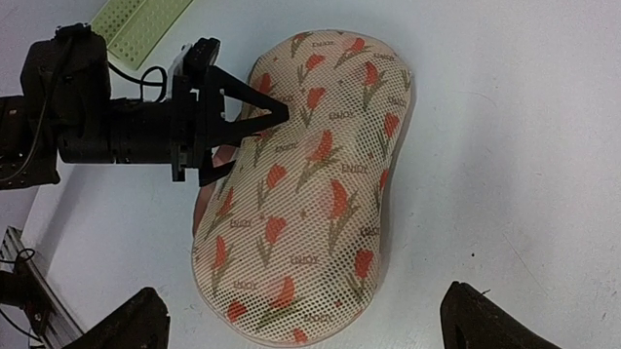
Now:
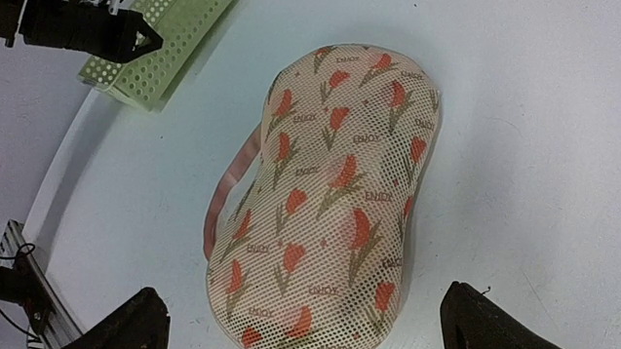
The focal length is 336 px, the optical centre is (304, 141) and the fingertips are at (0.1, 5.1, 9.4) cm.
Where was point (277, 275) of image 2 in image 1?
[260, 247]
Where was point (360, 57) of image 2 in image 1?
[335, 41]
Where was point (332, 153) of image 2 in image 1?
[310, 130]
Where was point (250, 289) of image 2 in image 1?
[234, 263]
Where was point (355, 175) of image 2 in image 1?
[331, 149]
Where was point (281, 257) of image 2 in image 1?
[263, 230]
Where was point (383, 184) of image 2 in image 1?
[358, 157]
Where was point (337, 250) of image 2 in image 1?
[317, 220]
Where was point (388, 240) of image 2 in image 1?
[365, 209]
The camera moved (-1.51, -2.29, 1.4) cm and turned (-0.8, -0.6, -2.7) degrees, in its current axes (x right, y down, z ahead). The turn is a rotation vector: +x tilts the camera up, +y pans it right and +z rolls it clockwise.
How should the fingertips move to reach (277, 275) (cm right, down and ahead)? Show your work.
Same point in image 1: (260, 247)
Lens distortion: too large to triangulate
Estimated depth: about 24.6 cm
Right of the camera: about -2.1 cm
Down from the camera: about 10.4 cm
Offset = (right, down, depth) - fingertips = (-2.1, 10.4, 24.6) - (0.1, 5.1, 9.4) = (-2.2, 5.3, 15.2) cm
Is that point where the fingertips would close? no
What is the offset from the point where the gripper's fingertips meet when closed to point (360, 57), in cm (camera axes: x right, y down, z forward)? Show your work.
Same point in image 1: (335, 41)
Lens distortion: small
Corrected for the turn = (335, 41) rotated by (0.8, 0.6, 2.7) degrees = (344, 37)
Parallax in y = 37 - 57 = -20 px
Pixels from centre = 37 - 141 = -104 px
Depth = (focal length * move down - pixels from centre * move ahead) / parallax = (336 * (-2.29) - (-104) * 1.4) / (-20) = (-769.44 - (-145.6)) / (-20) = -623.84 / (-20) = 31.2 cm
Right of the camera: about 5.3 cm
Down from the camera: about -8.1 cm
Offset = (right, down, depth) - fingertips = (5.3, -8.1, 31.2) - (0.1, 5.1, 9.4) = (5.2, -13.2, 21.8) cm
Is that point where the fingertips would close? no
